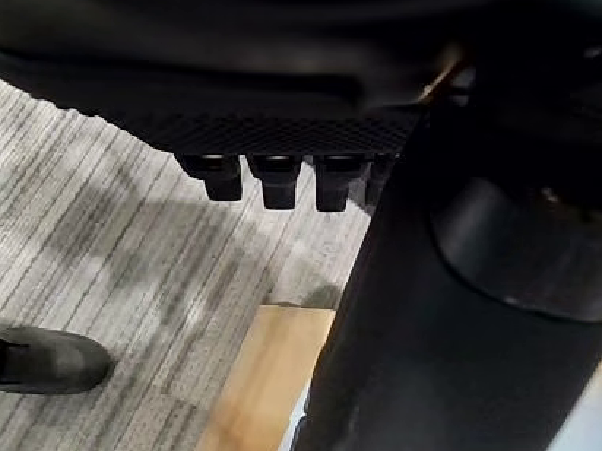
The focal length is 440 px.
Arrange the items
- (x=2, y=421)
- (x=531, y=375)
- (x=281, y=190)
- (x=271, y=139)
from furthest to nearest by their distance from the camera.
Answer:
(x=2, y=421)
(x=281, y=190)
(x=271, y=139)
(x=531, y=375)

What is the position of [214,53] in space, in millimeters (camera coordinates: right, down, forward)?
(-11, -22, 58)

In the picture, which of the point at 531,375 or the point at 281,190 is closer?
the point at 531,375

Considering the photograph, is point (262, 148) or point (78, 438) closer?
point (262, 148)

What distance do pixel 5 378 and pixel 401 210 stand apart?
1.735 ft

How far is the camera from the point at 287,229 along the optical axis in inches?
25.93

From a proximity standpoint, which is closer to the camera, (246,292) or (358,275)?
(358,275)

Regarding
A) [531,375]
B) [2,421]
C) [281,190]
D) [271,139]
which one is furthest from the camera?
[2,421]

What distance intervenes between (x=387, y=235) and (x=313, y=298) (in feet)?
2.024

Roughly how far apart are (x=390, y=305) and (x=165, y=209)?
0.559m

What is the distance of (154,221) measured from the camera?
58.1 cm

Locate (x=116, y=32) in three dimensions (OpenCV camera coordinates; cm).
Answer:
(-2.3, -2.3, 5.6)

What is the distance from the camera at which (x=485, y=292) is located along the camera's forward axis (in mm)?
60

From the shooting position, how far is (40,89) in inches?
2.60

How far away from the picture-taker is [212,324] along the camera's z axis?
1.952 ft

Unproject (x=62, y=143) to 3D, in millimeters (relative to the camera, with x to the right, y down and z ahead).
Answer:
(-294, -99, 557)

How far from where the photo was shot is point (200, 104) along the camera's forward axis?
6.8 centimetres

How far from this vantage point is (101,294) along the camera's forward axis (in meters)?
0.546

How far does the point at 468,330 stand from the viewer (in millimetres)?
62

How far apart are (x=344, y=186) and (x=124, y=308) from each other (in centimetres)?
48.2

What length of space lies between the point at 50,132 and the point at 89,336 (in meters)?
0.254

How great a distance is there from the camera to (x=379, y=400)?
0.225 feet

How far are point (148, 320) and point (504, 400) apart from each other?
55.4 centimetres
